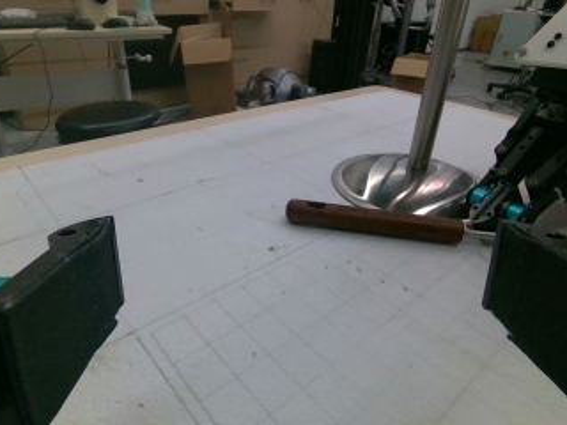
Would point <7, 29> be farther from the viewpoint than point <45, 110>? No
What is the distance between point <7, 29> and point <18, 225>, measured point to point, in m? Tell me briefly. Straight line: 1.389 m.
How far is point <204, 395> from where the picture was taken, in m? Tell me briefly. Point <204, 395> sits about 0.167 m away.
